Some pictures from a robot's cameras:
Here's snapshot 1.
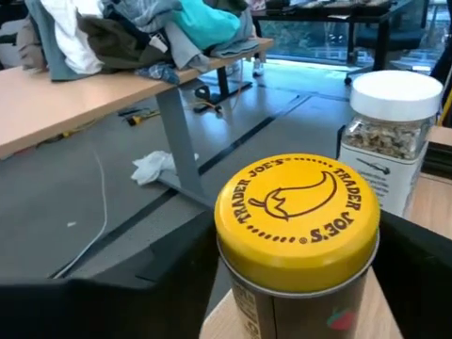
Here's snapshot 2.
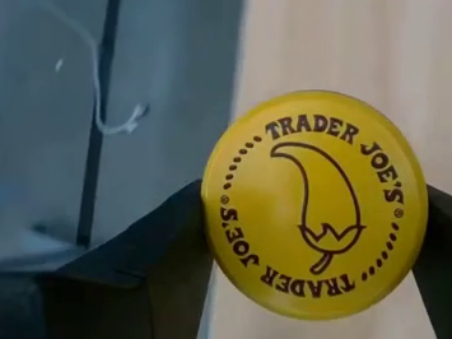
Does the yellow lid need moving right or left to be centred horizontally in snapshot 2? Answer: Left
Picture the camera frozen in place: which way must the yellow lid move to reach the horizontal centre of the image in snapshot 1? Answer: Left
